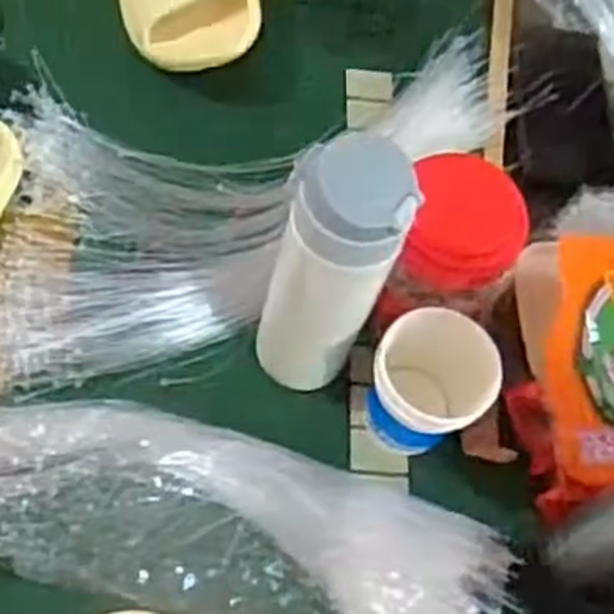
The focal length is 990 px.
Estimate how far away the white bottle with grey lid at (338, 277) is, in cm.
59.2
